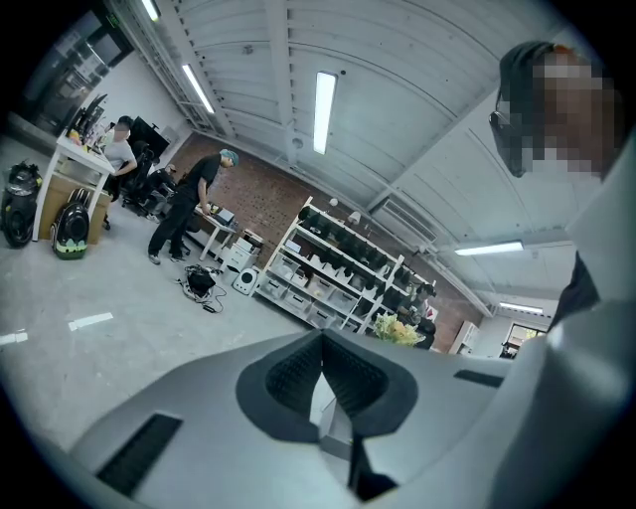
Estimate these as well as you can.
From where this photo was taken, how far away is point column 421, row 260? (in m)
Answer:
3.284
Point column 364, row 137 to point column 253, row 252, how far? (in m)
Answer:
2.595
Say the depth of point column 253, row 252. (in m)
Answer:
2.614
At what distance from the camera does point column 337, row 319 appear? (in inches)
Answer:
95.6
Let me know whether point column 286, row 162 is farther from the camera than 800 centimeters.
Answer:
no
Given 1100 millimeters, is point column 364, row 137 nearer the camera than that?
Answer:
no
